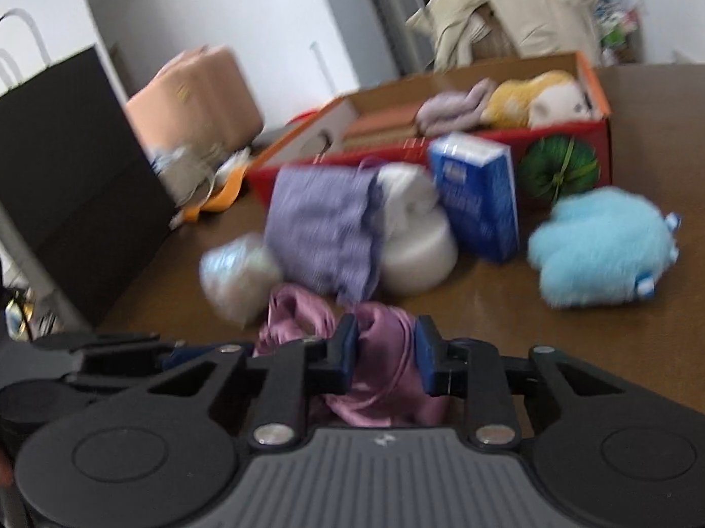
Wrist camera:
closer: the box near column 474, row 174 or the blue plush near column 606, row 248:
The blue plush.
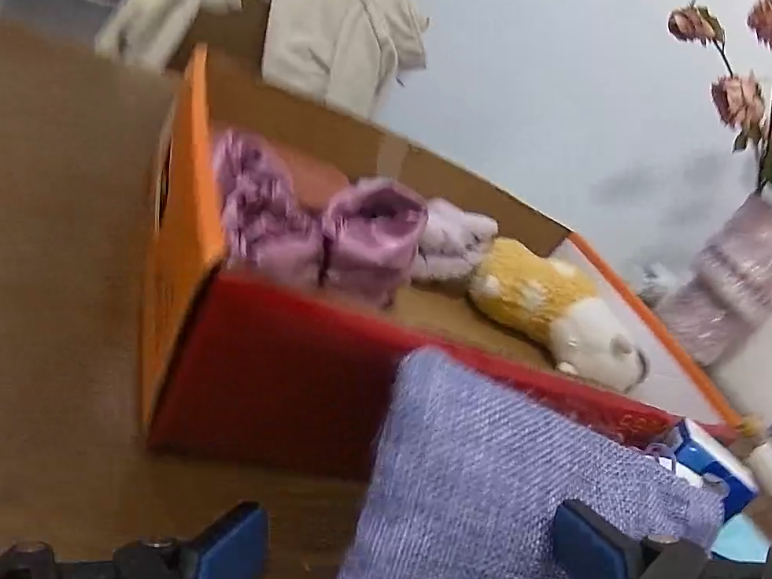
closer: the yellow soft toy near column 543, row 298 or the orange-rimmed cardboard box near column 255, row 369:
The orange-rimmed cardboard box.
